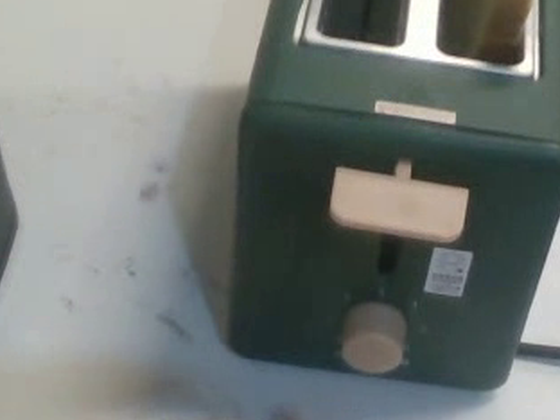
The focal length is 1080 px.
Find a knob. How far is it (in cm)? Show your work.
Position in the image: (374, 325)
Edge pixels: (370, 374), (377, 304)
Span in the image = sqrt((377 - 370)**2 + (374 - 304)**2) = 70 px
True span ~ 3.2 cm
Distance from the camera = focal length * true span / span in the image = 1080 * 3.2 / 70 = 49.4 cm
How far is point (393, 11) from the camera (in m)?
0.547
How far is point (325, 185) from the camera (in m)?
0.416
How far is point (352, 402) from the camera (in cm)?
50.8
